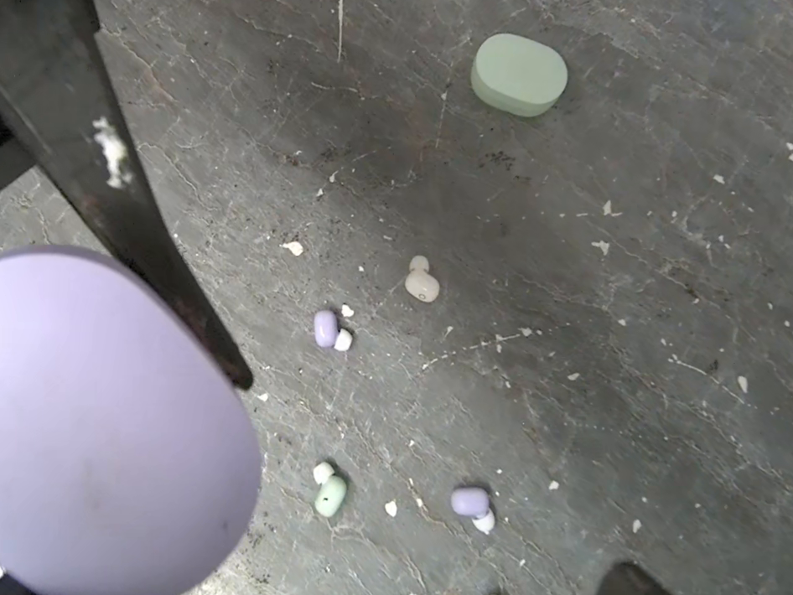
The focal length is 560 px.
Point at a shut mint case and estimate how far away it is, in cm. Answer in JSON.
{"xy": [519, 73], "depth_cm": 36.0}
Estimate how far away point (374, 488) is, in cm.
33.7
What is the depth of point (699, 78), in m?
0.383
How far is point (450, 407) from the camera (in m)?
0.345
